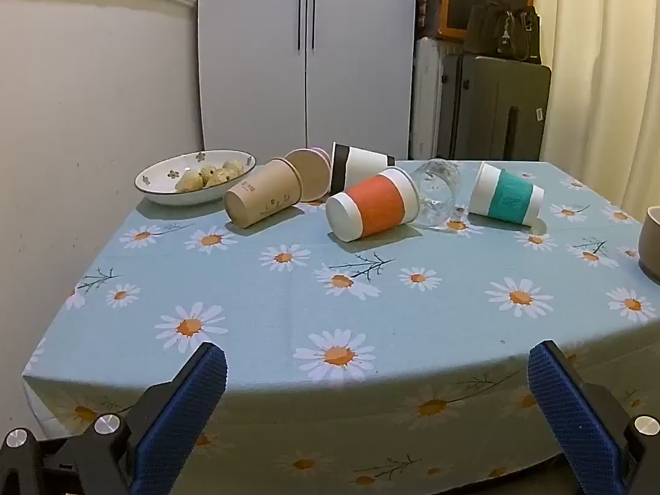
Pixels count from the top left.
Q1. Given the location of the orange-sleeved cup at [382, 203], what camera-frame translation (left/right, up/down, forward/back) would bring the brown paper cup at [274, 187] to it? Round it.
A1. 0.13 meters right; 0.03 meters down; 0.03 meters back

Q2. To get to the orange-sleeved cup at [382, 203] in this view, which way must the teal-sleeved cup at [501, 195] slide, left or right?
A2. left

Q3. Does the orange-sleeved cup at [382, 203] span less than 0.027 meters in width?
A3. no

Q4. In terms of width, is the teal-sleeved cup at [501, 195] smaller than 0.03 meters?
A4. no

